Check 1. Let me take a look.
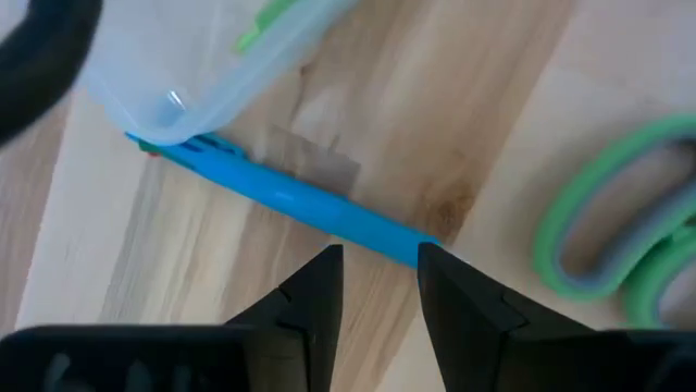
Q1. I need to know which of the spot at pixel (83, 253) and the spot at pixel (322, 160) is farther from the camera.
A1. The spot at pixel (83, 253)

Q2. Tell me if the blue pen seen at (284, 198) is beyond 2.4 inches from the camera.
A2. Yes

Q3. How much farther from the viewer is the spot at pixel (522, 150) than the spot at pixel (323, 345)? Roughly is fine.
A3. 2 inches

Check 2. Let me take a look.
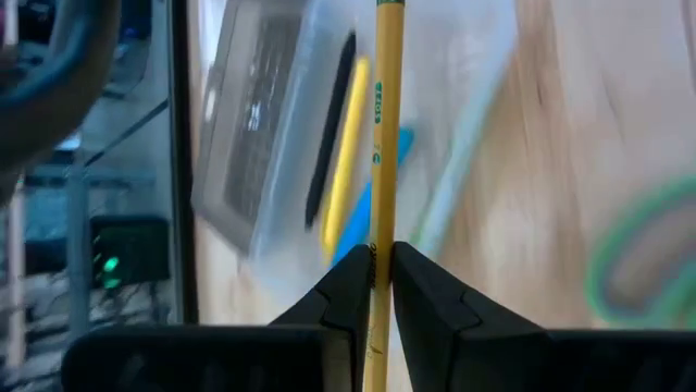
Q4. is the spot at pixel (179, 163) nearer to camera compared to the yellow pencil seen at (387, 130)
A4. No

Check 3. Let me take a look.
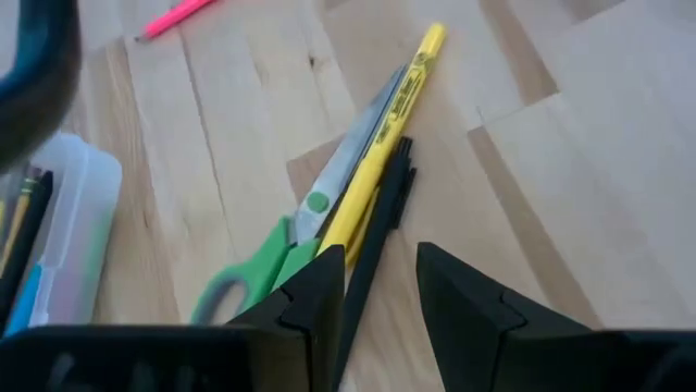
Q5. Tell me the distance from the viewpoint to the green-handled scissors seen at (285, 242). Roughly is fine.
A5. 7 inches

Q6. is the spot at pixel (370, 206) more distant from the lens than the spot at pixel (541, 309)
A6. Yes

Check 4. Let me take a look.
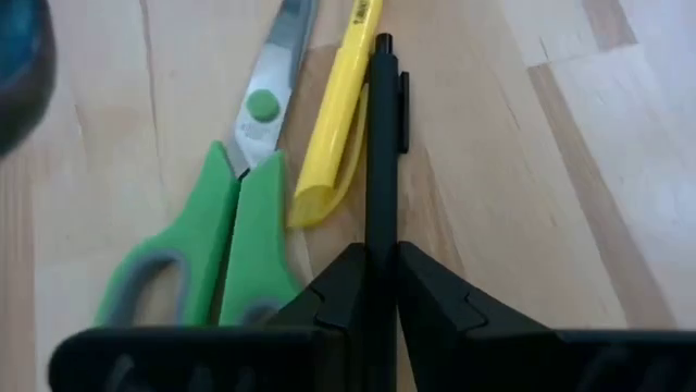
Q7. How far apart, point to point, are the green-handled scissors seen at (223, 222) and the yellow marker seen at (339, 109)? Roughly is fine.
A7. 2 inches

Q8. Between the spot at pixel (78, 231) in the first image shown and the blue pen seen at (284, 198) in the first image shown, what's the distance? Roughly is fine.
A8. 4 inches

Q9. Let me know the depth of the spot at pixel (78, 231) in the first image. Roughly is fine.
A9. 7 inches

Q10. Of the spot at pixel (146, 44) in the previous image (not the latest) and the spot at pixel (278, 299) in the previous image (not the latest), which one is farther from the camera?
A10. The spot at pixel (146, 44) in the previous image (not the latest)

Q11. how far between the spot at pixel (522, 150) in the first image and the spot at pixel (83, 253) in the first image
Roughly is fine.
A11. 8 inches

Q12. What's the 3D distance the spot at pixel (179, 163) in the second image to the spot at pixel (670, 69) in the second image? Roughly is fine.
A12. 17 inches

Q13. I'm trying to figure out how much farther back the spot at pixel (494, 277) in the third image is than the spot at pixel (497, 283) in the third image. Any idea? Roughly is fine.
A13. 3 inches

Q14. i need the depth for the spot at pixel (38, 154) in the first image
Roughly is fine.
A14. 6 inches

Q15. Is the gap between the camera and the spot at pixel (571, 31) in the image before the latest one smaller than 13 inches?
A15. Yes

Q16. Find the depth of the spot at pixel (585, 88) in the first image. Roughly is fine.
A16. 5 inches

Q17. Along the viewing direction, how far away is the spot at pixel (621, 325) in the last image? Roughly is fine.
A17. 4 inches

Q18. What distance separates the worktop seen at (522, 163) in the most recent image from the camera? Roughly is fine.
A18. 4 inches

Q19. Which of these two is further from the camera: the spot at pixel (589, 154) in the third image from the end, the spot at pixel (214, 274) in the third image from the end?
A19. The spot at pixel (214, 274) in the third image from the end

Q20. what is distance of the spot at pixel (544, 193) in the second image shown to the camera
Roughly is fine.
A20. 7 inches

